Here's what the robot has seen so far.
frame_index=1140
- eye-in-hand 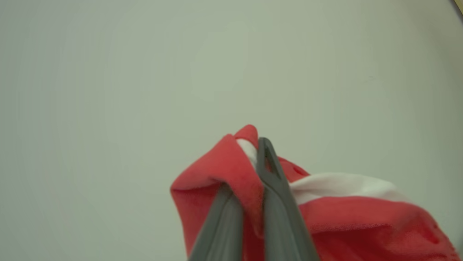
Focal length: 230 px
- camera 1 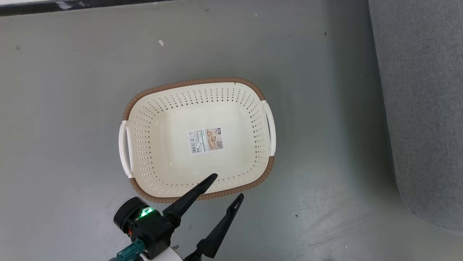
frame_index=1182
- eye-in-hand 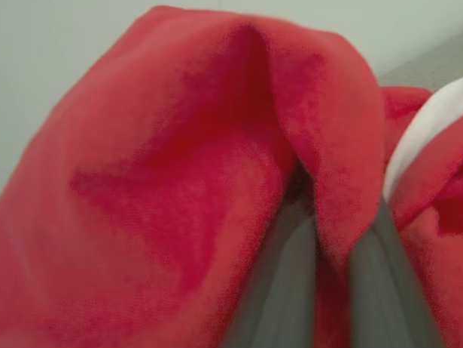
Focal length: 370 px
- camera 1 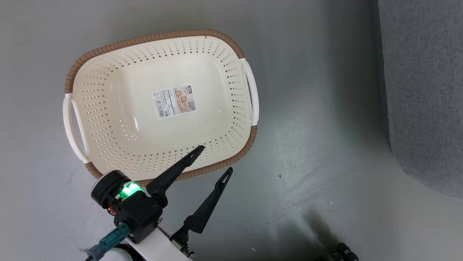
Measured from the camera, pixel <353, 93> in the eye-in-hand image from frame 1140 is 550mm away.
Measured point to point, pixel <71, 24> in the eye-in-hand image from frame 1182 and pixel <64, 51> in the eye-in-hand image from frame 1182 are 19mm apart.
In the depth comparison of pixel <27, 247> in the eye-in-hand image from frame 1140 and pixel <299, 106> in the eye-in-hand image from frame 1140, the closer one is pixel <27, 247> in the eye-in-hand image from frame 1140.
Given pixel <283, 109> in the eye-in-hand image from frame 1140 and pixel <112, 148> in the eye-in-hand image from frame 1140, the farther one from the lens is pixel <283, 109> in the eye-in-hand image from frame 1140.
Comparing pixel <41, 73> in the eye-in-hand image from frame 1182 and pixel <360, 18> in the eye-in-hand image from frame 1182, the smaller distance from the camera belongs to pixel <41, 73> in the eye-in-hand image from frame 1182.
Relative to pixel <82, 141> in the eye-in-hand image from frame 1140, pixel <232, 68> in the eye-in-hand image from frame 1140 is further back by 133mm.
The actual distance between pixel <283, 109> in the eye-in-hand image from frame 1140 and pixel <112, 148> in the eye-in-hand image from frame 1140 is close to 337mm.
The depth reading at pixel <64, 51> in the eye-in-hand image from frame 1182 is 262mm.
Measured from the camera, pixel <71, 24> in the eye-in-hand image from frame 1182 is 252mm away.
